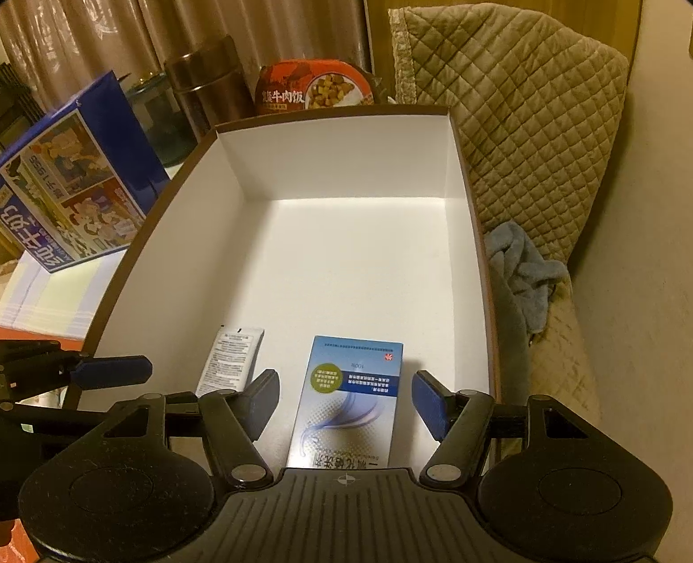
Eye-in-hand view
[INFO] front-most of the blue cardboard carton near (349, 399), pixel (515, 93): The blue cardboard carton near (349, 399)
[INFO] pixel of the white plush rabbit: No white plush rabbit in view
